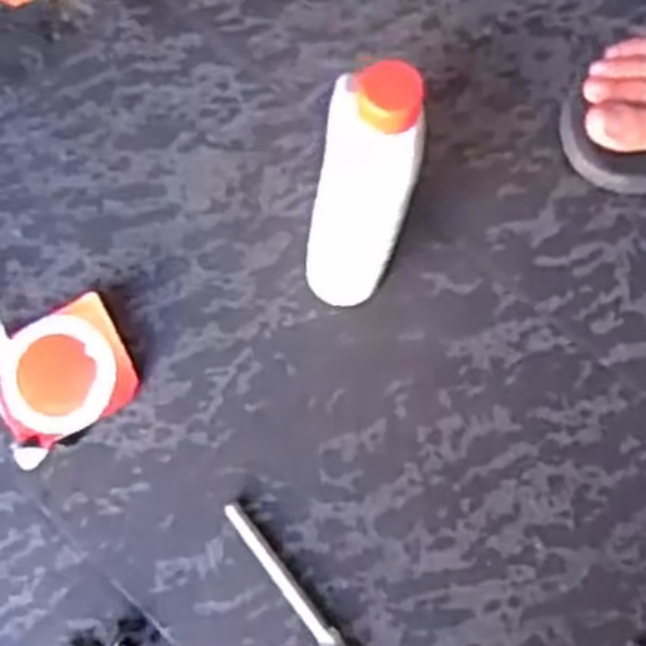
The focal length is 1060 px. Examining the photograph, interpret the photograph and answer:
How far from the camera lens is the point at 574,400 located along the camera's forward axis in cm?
64.7

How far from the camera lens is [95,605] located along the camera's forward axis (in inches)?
22.92

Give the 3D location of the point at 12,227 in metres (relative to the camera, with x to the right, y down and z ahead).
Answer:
(-0.197, -0.061, 0.661)

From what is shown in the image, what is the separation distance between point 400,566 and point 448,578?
0.027m

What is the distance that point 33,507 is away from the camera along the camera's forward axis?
599mm

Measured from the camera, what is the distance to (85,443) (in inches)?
24.09

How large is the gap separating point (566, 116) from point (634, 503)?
0.247 metres

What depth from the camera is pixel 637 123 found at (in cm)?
68.1

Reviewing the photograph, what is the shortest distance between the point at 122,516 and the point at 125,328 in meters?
0.114

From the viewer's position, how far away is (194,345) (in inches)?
25.28

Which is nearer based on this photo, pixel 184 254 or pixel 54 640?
pixel 54 640

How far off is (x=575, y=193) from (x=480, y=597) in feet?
0.871

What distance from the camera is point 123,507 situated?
60.5 cm

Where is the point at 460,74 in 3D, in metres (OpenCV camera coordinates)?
(0.090, -0.165, 0.723)

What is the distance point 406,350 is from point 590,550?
0.156m

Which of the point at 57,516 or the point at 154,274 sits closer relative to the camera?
the point at 57,516

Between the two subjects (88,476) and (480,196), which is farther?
(480,196)

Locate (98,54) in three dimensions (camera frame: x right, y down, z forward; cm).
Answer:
(-15.0, -18.0, 70.6)

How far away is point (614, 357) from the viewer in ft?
2.157

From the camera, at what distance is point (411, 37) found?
729 mm
